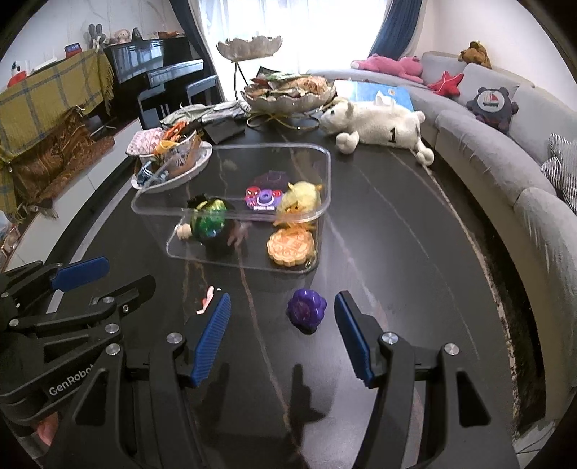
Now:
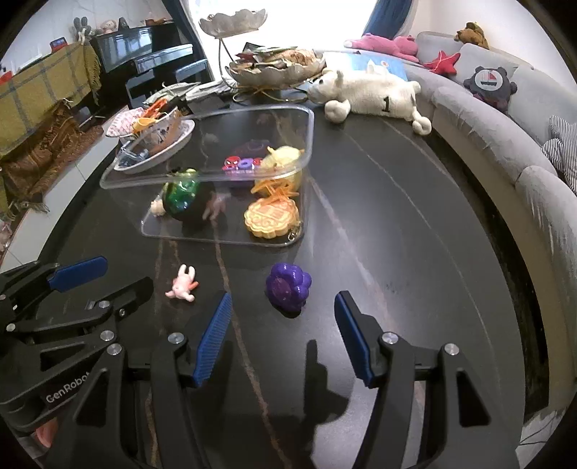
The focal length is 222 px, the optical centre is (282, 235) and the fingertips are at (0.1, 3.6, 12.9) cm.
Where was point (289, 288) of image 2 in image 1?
[309, 310]
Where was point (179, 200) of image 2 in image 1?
[209, 228]
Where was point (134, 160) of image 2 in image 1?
[155, 181]
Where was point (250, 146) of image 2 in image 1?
[269, 177]
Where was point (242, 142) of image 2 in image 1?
[261, 173]
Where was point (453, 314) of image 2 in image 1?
[445, 332]
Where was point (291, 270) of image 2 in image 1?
[310, 295]
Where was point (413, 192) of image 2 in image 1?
[415, 224]
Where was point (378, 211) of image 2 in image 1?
[383, 241]
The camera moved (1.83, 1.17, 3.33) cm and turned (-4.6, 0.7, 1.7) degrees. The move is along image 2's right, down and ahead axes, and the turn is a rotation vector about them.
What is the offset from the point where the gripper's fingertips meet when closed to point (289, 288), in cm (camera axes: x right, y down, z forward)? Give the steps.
Same point in image 1: (309, 310)
Lens distortion: too large to triangulate
Estimated depth ≈ 16.5 cm
Right of the camera ≈ 0.5 cm
Down from the camera ≈ 4.1 cm
Offset = (right, down, depth) − fingertips = (0.5, 4.1, 16.5) − (0.1, 3.6, 12.9) = (0.4, 0.5, 3.6) cm
Between the fingers? no
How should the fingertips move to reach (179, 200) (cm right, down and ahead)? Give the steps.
Same point in image 1: (209, 228)
Lens distortion: too large to triangulate
Estimated depth ≈ 21.3 cm
Right of the camera ≈ -10.7 cm
Down from the camera ≈ -3.7 cm
Offset = (right, down, depth) − fingertips = (-10.7, -3.7, 21.3) − (0.1, 3.6, 12.9) = (-10.8, -7.3, 8.4) cm
Between the fingers? no
